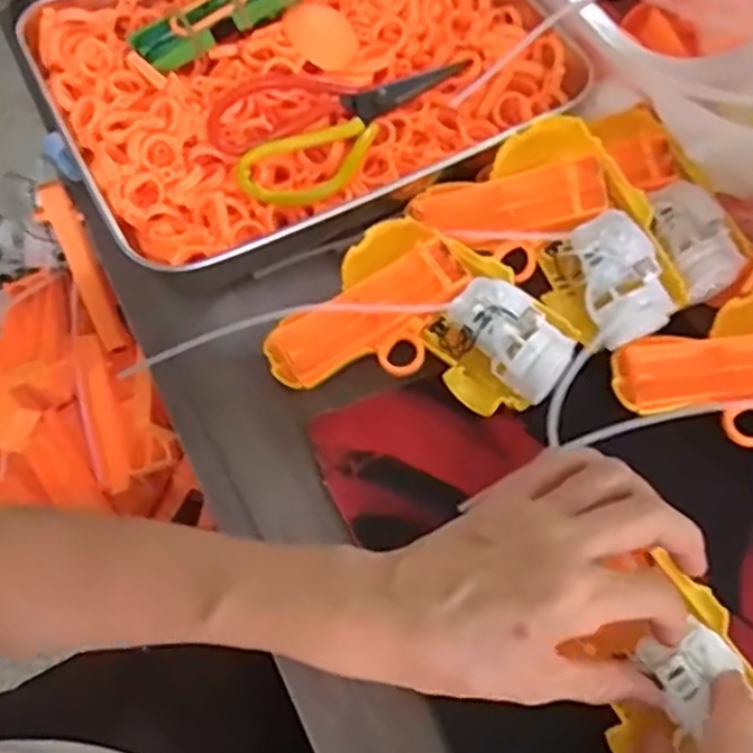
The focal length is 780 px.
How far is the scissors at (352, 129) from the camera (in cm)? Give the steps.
Edges: (209, 137), (467, 63)
True size across the line of sight ≈ 16.5 cm
Apparent size = √((467 - 209)² + (137 - 63)²) = 268 px
Depth = focal length × true size / apparent size = 780 × 16.5 / 268 = 48.0 cm
